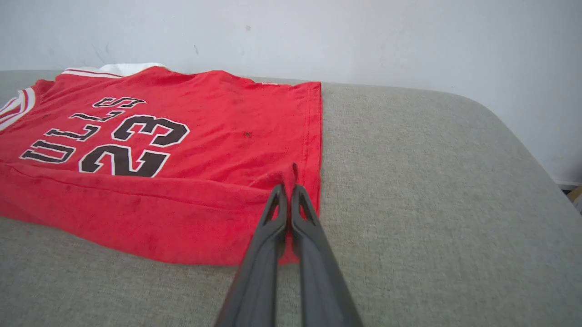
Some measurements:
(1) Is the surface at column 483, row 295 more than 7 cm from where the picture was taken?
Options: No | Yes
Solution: Yes
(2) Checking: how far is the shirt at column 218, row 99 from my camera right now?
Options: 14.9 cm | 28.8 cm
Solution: 28.8 cm
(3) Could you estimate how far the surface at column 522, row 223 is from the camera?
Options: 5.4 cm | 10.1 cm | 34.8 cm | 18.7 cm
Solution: 18.7 cm
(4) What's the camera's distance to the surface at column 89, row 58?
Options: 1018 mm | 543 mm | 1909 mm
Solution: 543 mm
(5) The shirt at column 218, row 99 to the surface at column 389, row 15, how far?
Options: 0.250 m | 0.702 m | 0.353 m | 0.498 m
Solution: 0.353 m
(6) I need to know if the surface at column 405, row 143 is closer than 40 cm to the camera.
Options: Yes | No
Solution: Yes
